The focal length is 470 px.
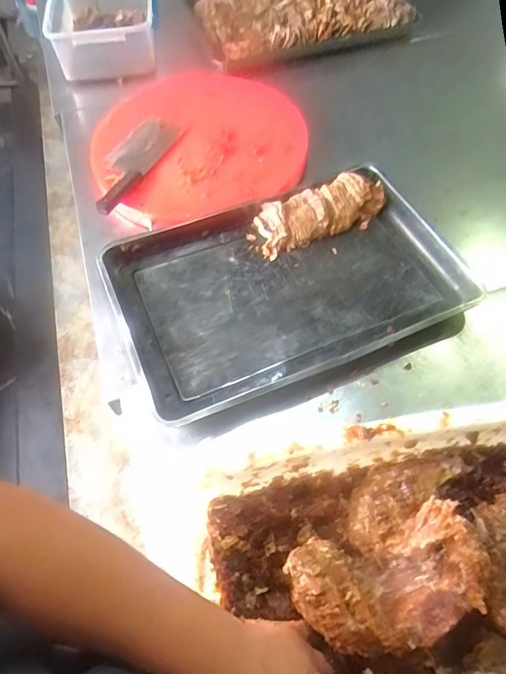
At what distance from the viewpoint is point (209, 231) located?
875 millimetres

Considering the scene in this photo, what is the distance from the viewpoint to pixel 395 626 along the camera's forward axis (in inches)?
16.54

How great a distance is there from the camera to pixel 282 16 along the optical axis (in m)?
1.100

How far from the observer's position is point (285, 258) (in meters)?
0.858

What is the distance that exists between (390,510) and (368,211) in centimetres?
56.1

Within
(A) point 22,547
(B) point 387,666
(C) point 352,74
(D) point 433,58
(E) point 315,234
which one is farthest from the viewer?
(D) point 433,58

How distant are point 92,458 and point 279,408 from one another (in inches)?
41.06

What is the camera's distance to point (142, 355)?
2.494ft

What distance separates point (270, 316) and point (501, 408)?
0.384 meters

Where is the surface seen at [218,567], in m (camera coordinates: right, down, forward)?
(-0.041, 0.271, 0.552)

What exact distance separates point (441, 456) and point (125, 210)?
69.5 cm

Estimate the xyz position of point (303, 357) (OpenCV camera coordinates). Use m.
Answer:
(0.082, 0.032, 0.752)

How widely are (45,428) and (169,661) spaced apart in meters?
1.466

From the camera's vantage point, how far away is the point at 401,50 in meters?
1.082

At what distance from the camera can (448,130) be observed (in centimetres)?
104.0

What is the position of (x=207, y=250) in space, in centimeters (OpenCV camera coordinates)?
(-8.6, -16.3, 87.1)

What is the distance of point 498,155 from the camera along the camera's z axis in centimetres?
101.0

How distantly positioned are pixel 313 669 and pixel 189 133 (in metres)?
0.927

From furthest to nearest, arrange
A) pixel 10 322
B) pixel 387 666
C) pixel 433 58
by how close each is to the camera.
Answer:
pixel 10 322
pixel 433 58
pixel 387 666

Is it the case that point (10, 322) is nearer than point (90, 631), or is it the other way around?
point (90, 631)

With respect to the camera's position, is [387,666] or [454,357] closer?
[387,666]

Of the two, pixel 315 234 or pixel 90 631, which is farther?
pixel 315 234

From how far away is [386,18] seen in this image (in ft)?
3.597
